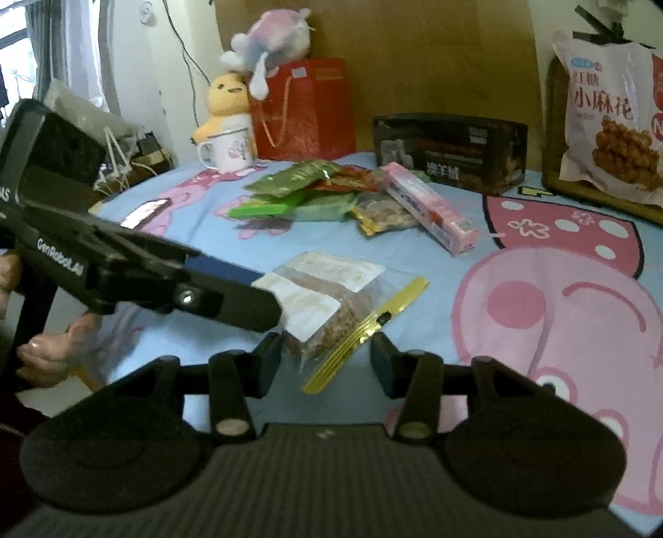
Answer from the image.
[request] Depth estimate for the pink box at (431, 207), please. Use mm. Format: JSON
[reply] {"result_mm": 235}
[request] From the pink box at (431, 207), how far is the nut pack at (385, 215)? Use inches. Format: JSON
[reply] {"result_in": 1.8}
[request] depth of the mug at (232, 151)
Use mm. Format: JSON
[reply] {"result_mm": 565}
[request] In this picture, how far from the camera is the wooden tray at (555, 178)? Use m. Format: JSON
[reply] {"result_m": 0.344}
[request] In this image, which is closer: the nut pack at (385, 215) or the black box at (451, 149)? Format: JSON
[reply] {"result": "nut pack"}
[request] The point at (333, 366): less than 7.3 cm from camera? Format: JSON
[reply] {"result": false}
